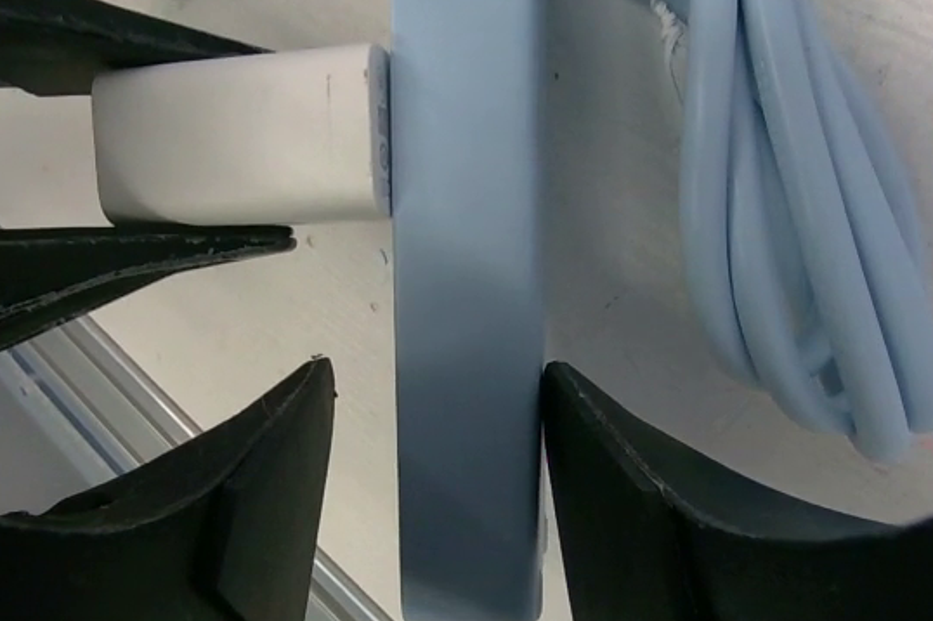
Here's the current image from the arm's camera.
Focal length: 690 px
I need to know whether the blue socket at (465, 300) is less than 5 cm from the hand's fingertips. yes
